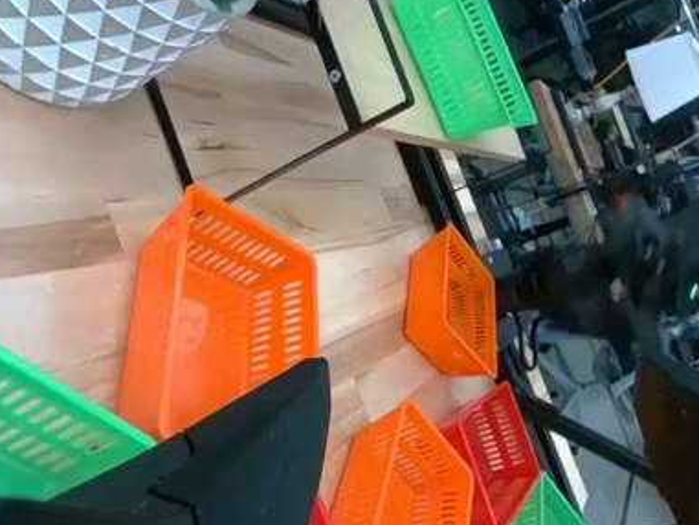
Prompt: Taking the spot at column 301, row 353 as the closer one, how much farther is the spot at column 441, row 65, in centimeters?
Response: approximately 8.3 cm

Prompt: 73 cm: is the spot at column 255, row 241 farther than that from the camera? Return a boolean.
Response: false

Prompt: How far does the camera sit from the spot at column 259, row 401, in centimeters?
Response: approximately 8.7 cm

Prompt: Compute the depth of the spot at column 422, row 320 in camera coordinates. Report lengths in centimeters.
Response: approximately 62.5 cm

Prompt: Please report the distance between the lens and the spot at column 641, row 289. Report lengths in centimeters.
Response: approximately 50.4 cm

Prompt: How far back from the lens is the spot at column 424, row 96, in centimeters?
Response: approximately 49.0 cm

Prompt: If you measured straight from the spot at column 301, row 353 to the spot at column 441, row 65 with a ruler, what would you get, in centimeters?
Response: approximately 26.0 cm

